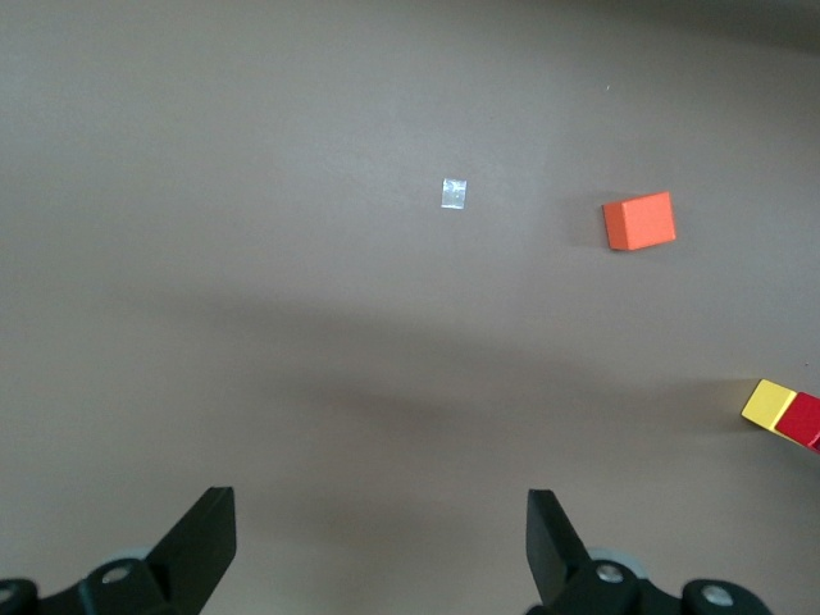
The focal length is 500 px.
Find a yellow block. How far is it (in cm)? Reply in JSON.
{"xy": [770, 400], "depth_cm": 55.4}
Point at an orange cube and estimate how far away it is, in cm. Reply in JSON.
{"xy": [642, 221], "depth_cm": 49.8}
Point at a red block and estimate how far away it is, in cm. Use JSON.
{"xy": [798, 423], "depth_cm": 51.1}
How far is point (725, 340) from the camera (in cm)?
57.0
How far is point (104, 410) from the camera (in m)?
0.560
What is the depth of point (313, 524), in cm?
59.1
